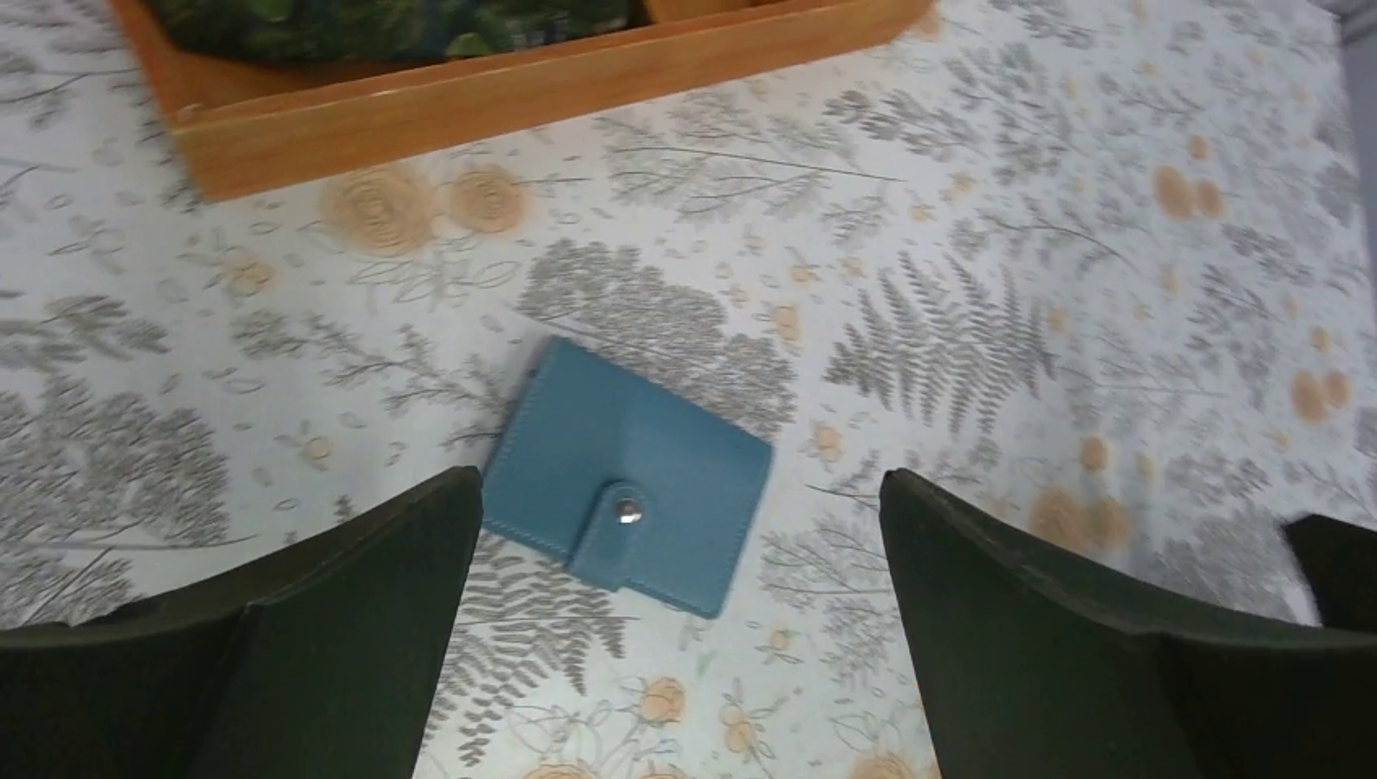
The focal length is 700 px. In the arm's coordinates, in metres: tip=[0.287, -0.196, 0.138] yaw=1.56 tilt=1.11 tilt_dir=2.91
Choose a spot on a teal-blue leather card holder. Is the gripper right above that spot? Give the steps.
Teal-blue leather card holder: at (624, 474)
Spot straight below the gripper: (558, 504)
Gap right in the picture ≈ 0.025 m
Gap up in the picture ≈ 0.012 m
Picture right, in the arm's axes = (cos(yaw), sin(yaw)) = (cos(1.56), sin(1.56)) = (0.011, 1.000)
Picture up, in the arm's axes = (-sin(yaw), cos(yaw)) = (-1.000, 0.011)
Move = gap right · picture right + gap up · picture up = 0.025 · (0.011, 1.000) + 0.012 · (-1.000, 0.011) = (-0.012, 0.025) m
Goal = tip + move = (0.287, -0.196) + (-0.012, 0.025) = (0.275, -0.171) m
Distance to move = √((-0.012)² + 0.025²) = 0.028 m
Lined up (within 0.02 m)? 0.028 ≥ 0.02, so no
